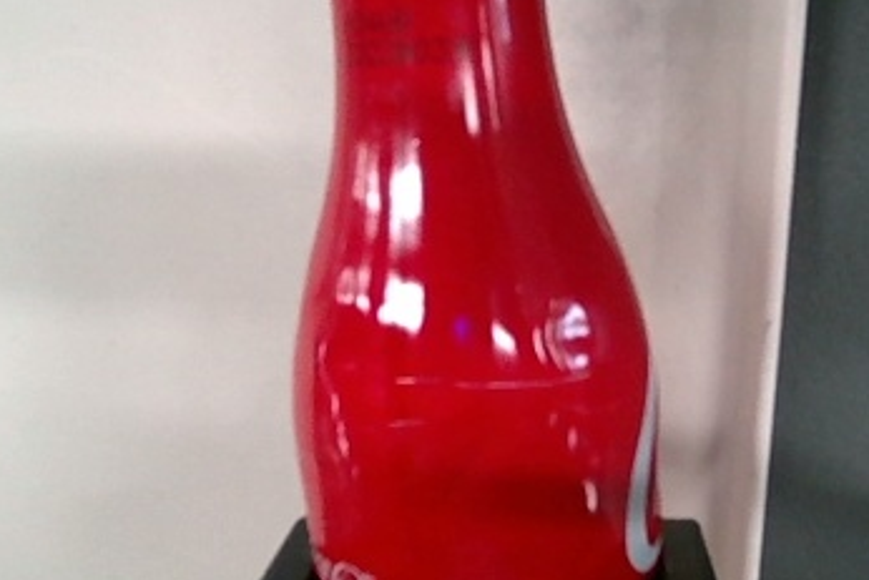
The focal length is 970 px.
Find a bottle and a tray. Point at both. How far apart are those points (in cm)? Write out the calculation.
Bottle: pixel (475, 410), depth: about 10.8 cm
Tray: pixel (36, 69), depth: about 21.6 cm
Offset across the image: about 12.1 cm
Depth offset = 21.6 - 10.8 = 10.8 cm
Total distance = sqrt(offset across the image^2 + depth offset^2) = sqrt(12.1^2 + 10.8^2) = 16.2 cm
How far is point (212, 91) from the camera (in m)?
0.210
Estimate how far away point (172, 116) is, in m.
0.212
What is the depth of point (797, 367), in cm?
19.7
